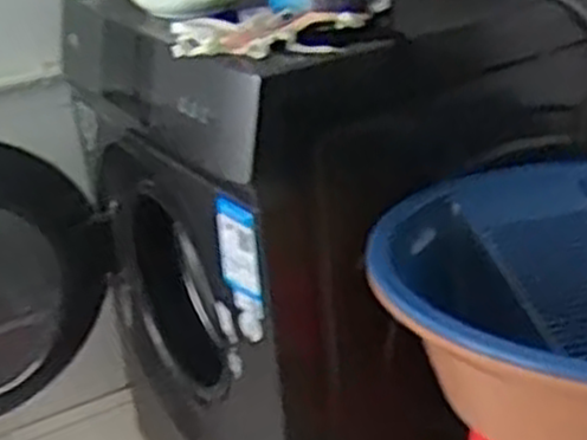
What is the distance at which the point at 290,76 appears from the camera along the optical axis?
95.7 centimetres

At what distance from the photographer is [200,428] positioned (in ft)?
4.459

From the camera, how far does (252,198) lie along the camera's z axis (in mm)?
1017

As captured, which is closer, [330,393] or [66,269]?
[330,393]

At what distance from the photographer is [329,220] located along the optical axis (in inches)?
43.68

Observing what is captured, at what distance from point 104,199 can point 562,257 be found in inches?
27.49

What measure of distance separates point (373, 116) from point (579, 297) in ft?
0.989

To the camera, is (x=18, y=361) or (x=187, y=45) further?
(x=18, y=361)

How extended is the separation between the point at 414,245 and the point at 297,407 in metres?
0.297

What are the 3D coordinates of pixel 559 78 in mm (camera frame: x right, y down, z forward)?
(333, -177, 1182)

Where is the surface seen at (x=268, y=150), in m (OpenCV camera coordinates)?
(-0.027, -0.074, 1.004)

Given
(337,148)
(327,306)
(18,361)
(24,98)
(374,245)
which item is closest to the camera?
(374,245)

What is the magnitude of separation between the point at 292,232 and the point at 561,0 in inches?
17.09

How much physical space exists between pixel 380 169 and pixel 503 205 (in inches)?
5.87

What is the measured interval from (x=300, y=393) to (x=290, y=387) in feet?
0.050

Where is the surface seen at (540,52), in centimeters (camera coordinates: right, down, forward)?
(30.2, -20.5, 115.4)

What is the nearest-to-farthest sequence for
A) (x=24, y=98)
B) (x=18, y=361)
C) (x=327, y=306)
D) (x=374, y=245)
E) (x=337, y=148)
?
(x=374, y=245), (x=337, y=148), (x=327, y=306), (x=18, y=361), (x=24, y=98)

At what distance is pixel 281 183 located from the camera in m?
1.040

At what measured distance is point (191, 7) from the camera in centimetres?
114.9

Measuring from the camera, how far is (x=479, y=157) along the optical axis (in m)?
1.151

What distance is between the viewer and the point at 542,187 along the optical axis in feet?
3.601

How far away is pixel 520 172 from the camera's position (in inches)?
43.81
